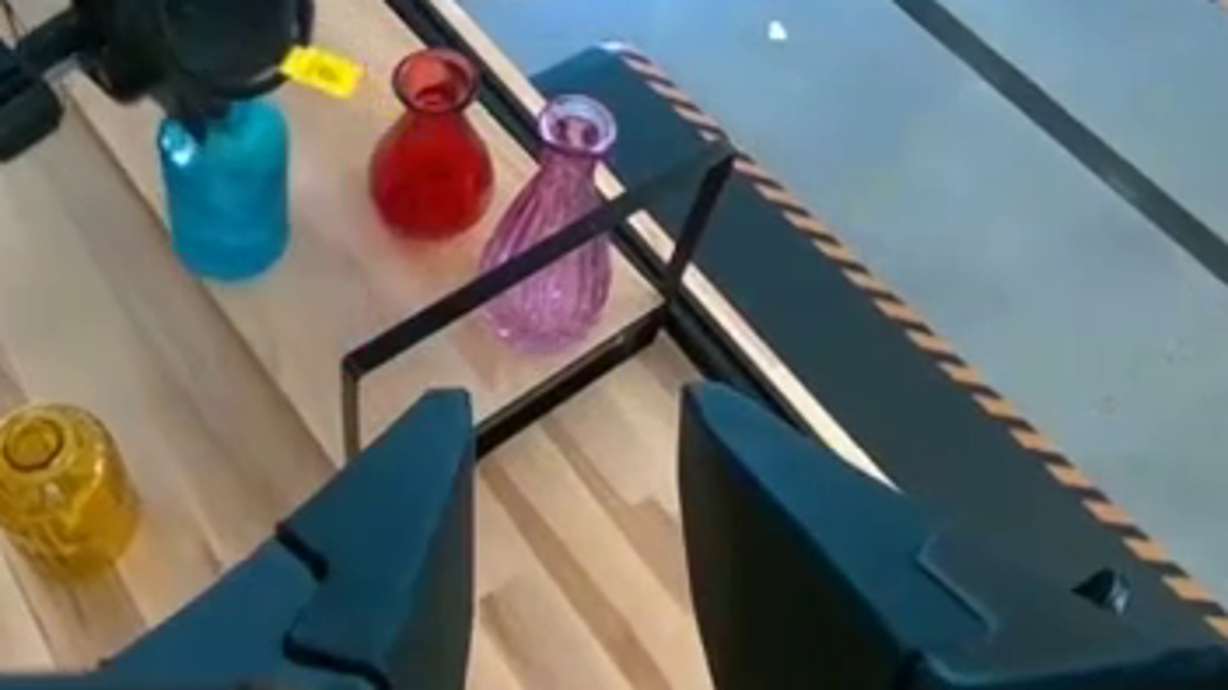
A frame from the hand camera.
The red vase at (432, 155) has a width of 5.1 cm.
